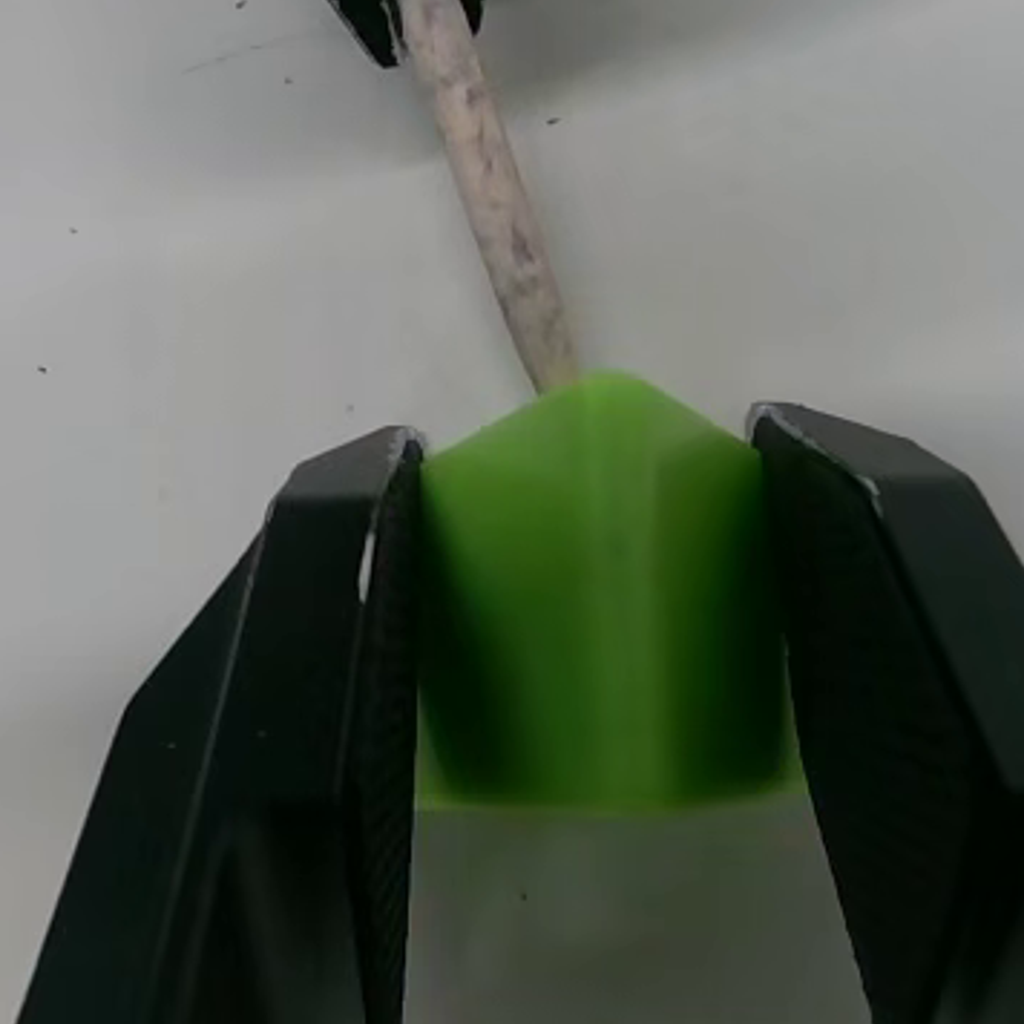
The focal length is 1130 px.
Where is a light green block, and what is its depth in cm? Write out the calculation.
Location: (596, 596)
Edges: (608, 372), (608, 812)
Size in pixels = 812 - 372 = 440 px
True size ≈ 3.1 cm
Distance from the camera = focal length × true size / size in pixels = 1130 × 3.1 / 440 = 8.0 cm
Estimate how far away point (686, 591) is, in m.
0.080
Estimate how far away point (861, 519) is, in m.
0.072
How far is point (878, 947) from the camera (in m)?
0.070
